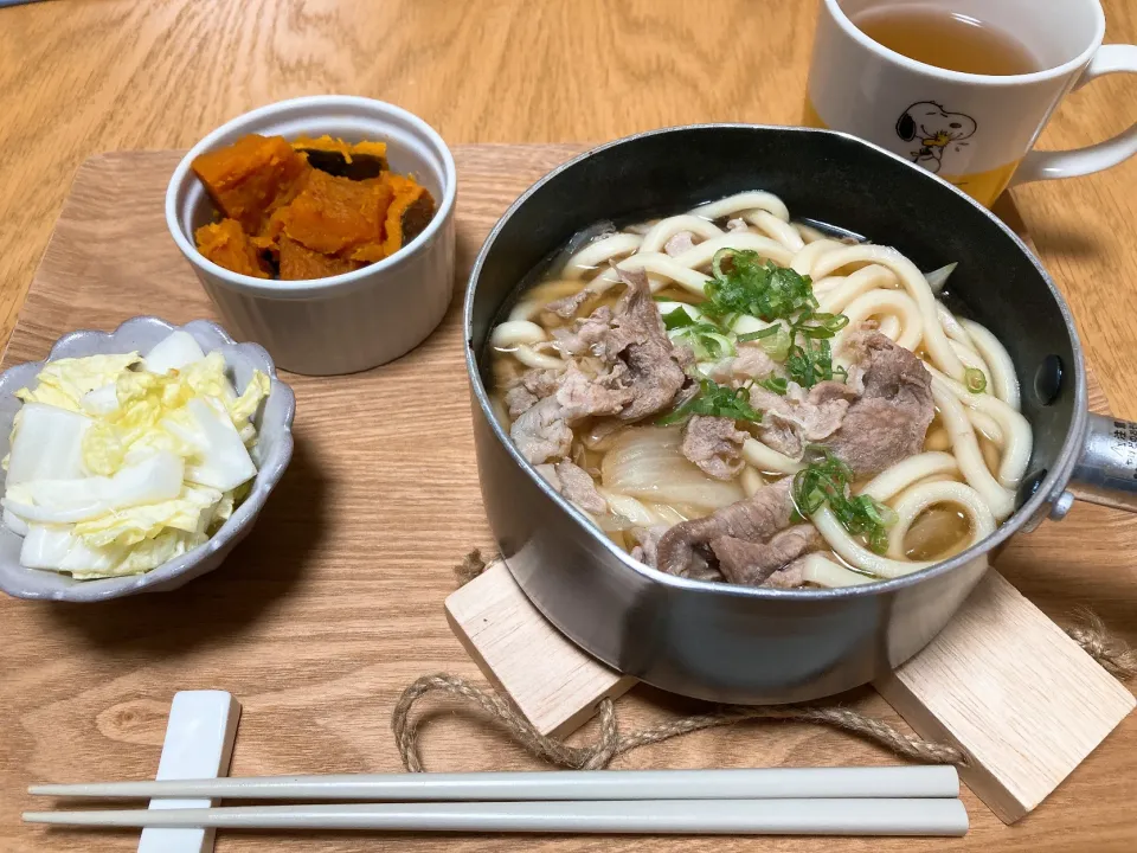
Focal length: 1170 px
the chopstick at (571, 820) to pixel (977, 30) dist: 29 cm.
the string on trivet at (637, 739) to the white ceramic ramekin at (346, 299) dist: 15 cm.
the sliced onion in broth at (662, 472) to pixel (239, 211) dist: 16 cm.
pixel (713, 158) to pixel (1000, 674) dist: 16 cm.
